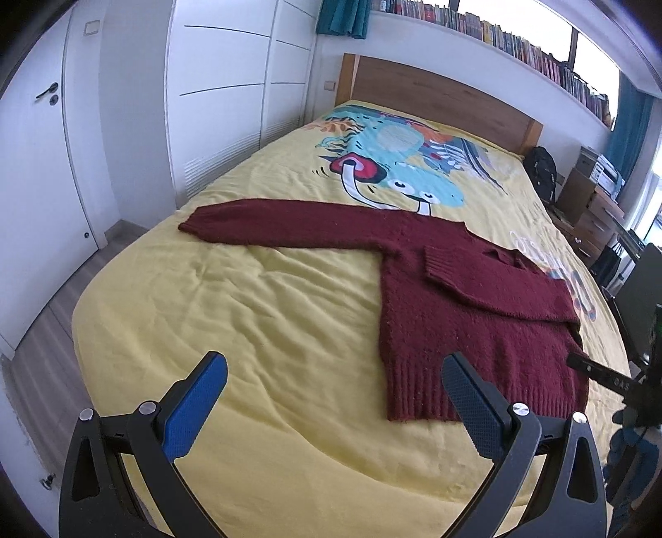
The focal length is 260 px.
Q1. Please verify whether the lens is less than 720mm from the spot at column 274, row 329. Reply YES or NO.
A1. YES

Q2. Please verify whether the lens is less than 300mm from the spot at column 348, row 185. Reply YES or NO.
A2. NO

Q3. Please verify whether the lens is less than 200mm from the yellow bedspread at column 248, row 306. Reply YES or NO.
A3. NO

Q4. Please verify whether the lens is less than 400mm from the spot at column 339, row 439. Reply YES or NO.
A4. YES

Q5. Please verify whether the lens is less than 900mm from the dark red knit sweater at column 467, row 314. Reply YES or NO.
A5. YES

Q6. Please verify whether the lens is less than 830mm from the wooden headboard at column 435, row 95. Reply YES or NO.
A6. NO

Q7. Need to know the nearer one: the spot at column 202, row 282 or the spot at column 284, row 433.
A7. the spot at column 284, row 433

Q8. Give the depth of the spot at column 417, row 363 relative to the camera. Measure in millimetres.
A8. around 308mm

